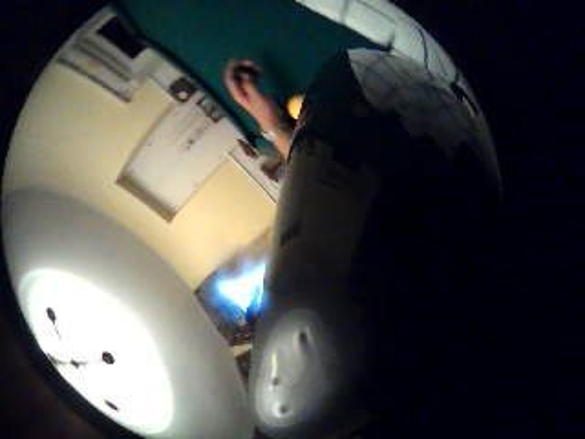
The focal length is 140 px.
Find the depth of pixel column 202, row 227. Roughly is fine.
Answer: ~269 centimetres
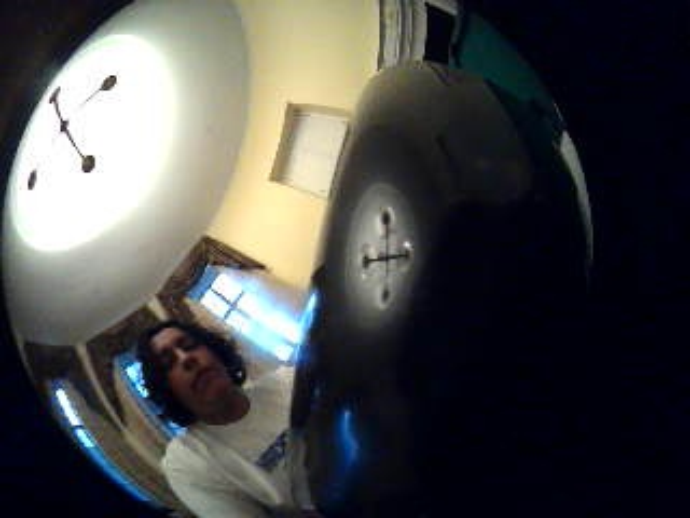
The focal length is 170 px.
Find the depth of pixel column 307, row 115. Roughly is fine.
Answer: ~236 centimetres
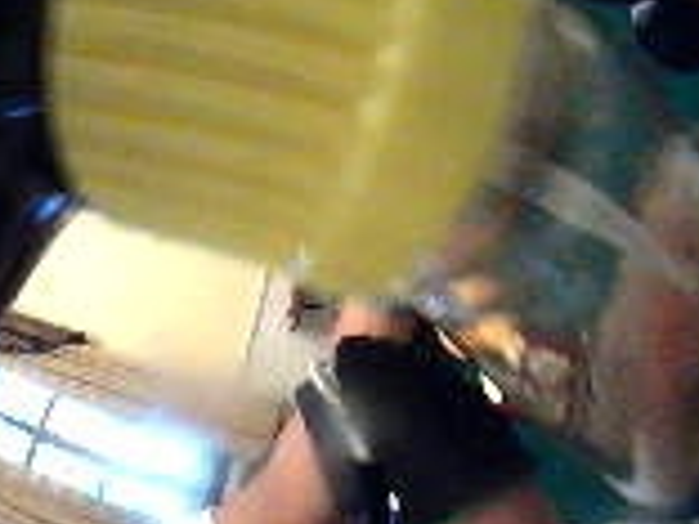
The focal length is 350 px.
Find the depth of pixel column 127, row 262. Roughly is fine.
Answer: ~223 centimetres
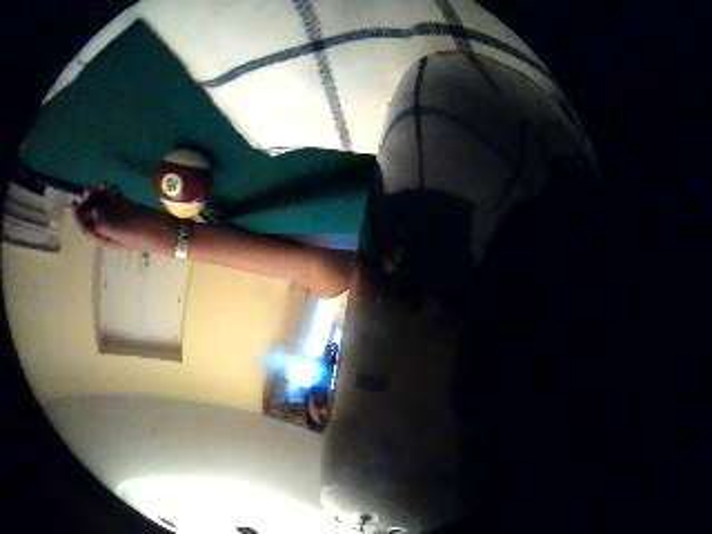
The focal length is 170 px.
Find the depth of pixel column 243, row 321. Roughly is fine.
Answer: ~236 centimetres
